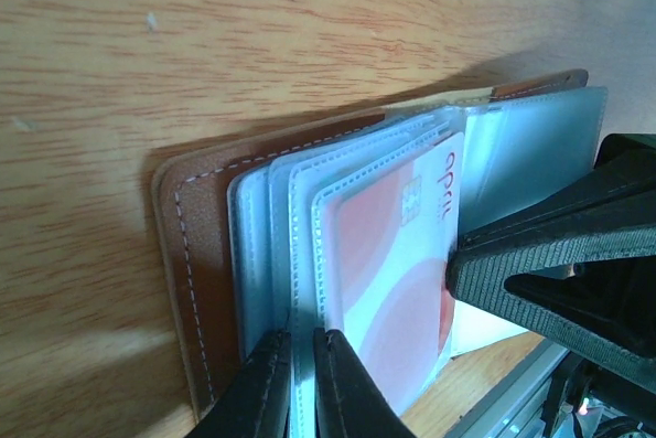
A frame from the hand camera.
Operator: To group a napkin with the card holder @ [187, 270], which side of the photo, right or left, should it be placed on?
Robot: left
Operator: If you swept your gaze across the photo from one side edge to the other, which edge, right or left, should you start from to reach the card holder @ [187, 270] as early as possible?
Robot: left
